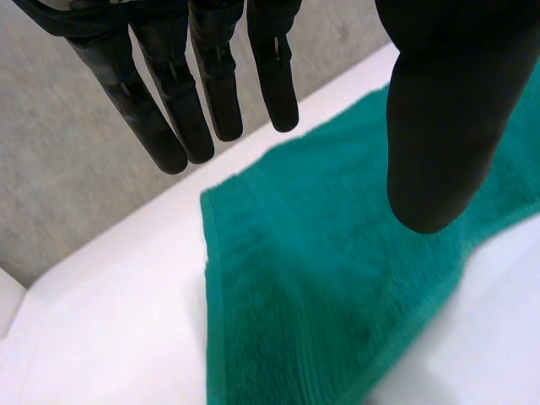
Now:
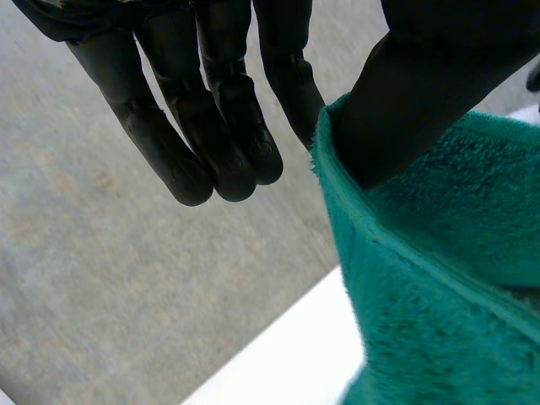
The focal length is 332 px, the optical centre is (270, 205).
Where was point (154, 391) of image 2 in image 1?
[85, 211]
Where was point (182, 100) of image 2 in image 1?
moved
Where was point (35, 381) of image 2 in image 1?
out of view
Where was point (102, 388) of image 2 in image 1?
[25, 200]
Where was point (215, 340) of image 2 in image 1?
[152, 167]
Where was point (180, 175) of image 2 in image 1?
moved
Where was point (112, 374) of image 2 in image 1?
[36, 187]
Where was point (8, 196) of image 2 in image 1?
out of view
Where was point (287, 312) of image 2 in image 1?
[229, 150]
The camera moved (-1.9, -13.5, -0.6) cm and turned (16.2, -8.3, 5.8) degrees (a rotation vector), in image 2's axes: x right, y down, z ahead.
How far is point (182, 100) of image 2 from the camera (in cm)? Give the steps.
Match in image 1: it moved, so can't triangulate
Estimated depth ~ 12.4 cm
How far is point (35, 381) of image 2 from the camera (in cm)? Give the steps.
Match in image 1: out of view, so can't triangulate
Estimated depth ~ 55.2 cm
